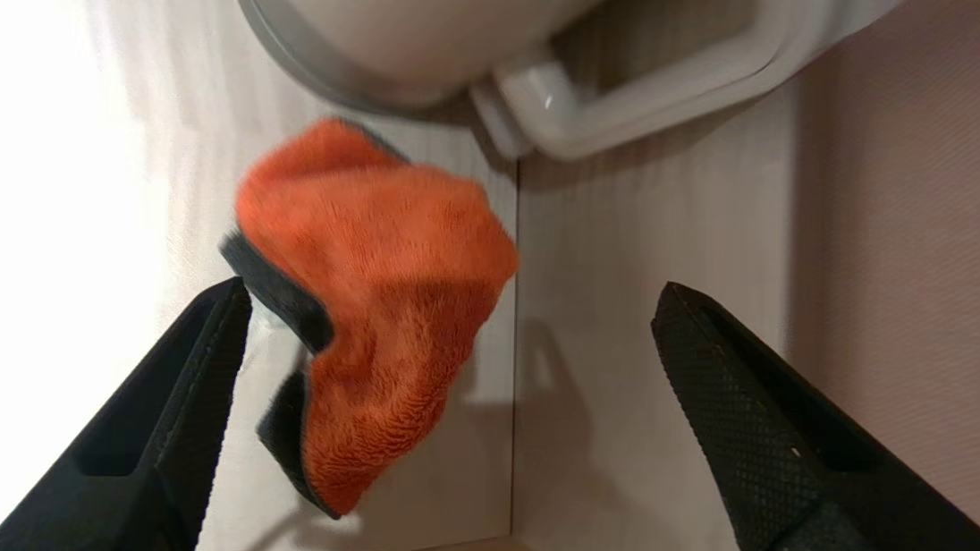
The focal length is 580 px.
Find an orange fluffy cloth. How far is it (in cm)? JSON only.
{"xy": [369, 251], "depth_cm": 21.4}
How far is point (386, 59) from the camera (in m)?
0.212
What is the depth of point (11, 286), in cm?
22.9
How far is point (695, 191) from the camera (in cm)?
19.4
